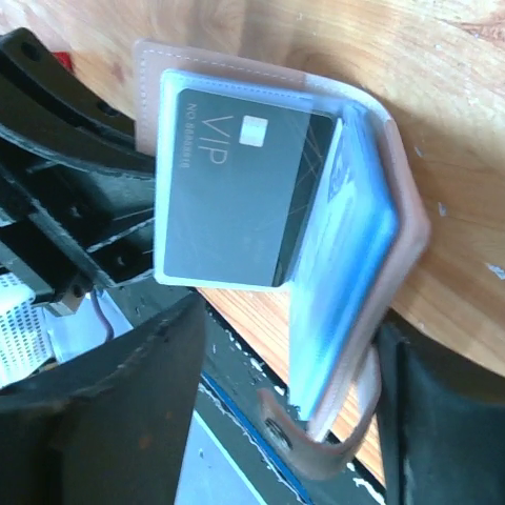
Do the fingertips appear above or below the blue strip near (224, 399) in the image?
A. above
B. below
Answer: A.
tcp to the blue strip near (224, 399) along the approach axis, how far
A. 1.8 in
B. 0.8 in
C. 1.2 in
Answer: A.
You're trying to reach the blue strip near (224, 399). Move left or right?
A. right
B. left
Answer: B.
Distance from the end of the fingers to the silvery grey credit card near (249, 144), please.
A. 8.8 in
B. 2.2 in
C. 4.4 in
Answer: B.
